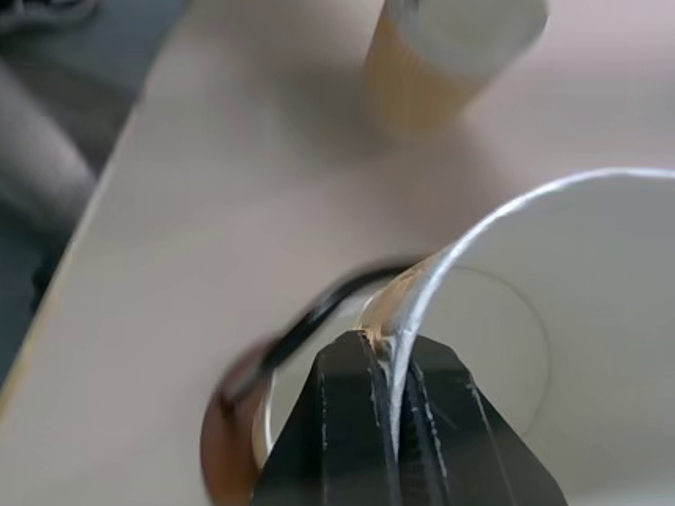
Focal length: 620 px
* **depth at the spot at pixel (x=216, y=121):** 31.1 cm.
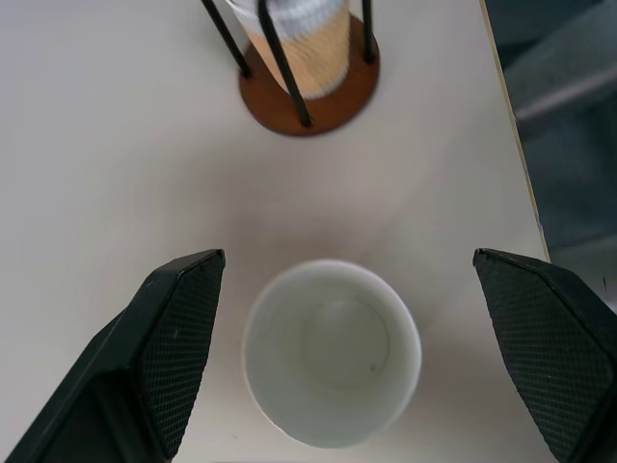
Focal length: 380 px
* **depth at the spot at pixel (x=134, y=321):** 6.5 cm.
